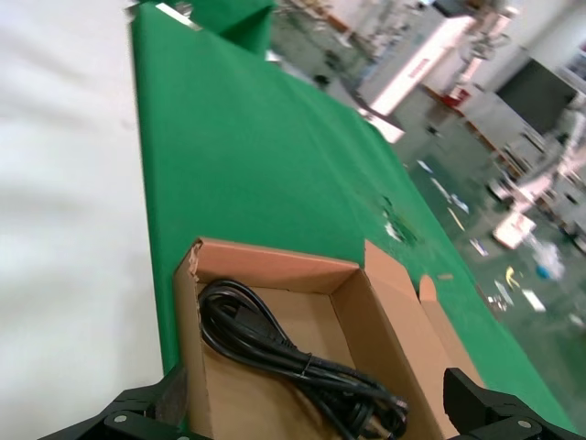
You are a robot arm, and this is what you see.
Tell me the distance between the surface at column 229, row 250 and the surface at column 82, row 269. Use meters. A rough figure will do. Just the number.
0.10

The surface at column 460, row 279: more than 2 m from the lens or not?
No

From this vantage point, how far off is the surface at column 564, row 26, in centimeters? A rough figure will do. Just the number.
623

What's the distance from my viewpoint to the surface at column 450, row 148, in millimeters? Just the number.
5466

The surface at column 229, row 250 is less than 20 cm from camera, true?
No

